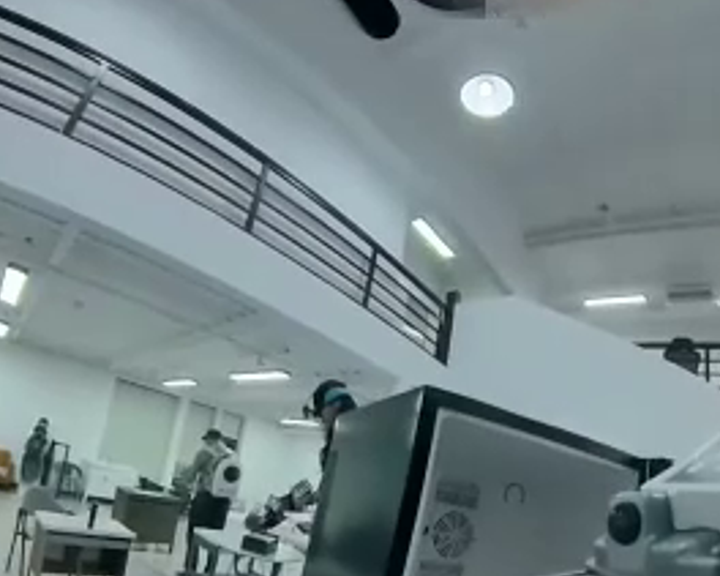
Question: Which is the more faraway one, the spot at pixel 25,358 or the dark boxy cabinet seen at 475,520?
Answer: The spot at pixel 25,358.

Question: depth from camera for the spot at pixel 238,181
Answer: Roughly 3.461 m.

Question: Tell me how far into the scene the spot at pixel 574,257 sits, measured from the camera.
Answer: Roughly 7.603 m.

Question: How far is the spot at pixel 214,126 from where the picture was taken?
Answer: Roughly 3.369 m.

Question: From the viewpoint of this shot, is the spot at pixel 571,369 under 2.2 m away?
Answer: No.

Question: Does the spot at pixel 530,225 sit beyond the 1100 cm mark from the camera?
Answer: No.

